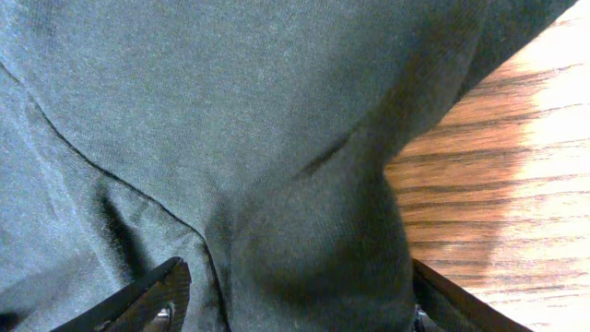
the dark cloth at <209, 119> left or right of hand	left
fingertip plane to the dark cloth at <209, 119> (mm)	17
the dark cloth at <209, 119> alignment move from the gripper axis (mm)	25 to the left; 46 up
